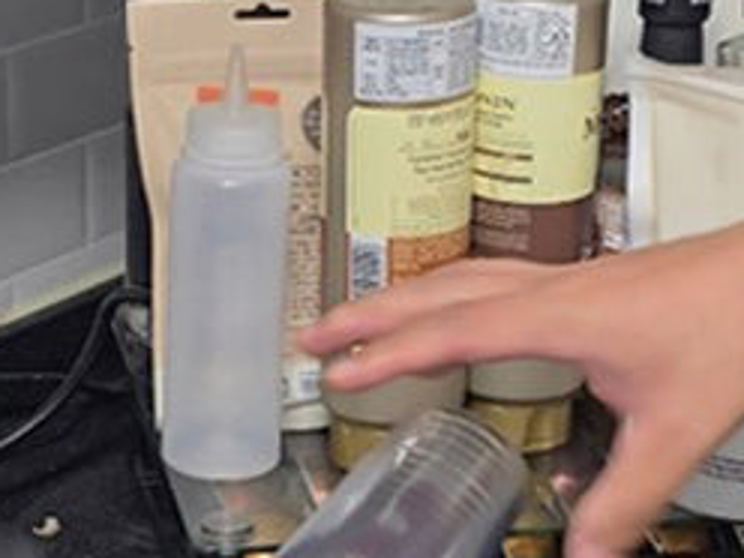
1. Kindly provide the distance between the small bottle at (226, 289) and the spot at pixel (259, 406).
0.06 m.
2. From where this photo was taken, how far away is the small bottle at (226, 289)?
1.84 m.
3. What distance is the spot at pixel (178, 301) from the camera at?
1.84 m.
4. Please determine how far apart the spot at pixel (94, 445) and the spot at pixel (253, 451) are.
0.25 m.
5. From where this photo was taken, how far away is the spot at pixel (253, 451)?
1.83 m.
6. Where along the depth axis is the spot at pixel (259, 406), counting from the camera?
1.83 m.
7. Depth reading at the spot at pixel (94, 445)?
2.06 m.
